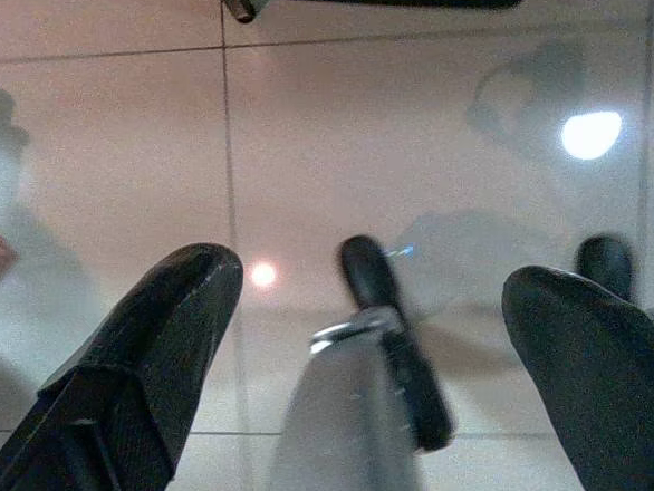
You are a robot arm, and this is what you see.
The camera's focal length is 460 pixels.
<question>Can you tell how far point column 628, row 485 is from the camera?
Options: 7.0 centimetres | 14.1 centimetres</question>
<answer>7.0 centimetres</answer>
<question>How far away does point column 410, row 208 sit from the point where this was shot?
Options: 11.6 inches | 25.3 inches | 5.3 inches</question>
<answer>25.3 inches</answer>
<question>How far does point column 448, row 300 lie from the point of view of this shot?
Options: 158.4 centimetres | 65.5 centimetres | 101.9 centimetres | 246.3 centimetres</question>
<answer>65.5 centimetres</answer>
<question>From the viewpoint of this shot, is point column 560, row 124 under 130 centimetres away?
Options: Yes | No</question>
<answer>Yes</answer>
